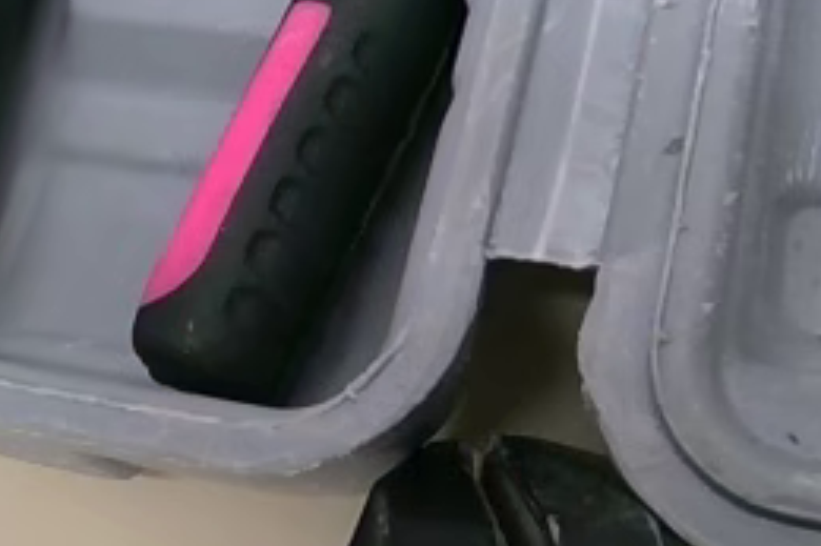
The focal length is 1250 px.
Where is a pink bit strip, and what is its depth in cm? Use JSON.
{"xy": [301, 29], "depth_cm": 9.6}
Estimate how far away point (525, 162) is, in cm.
8.9
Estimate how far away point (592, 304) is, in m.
0.08
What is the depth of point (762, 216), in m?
0.09
